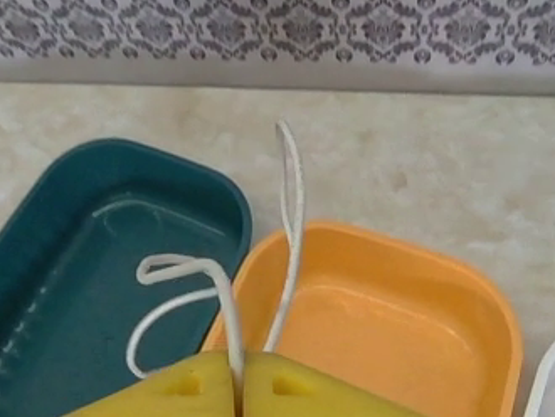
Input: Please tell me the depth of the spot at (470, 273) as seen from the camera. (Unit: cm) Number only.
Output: 39.0
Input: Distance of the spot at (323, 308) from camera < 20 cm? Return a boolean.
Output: false
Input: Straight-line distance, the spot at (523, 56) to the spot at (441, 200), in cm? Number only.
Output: 12.3
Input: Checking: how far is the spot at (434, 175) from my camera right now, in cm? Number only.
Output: 50.0
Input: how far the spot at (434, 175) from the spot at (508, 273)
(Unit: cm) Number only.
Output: 8.7
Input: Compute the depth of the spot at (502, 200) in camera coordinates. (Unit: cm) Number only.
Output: 48.4
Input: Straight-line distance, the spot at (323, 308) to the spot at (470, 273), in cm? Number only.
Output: 10.8
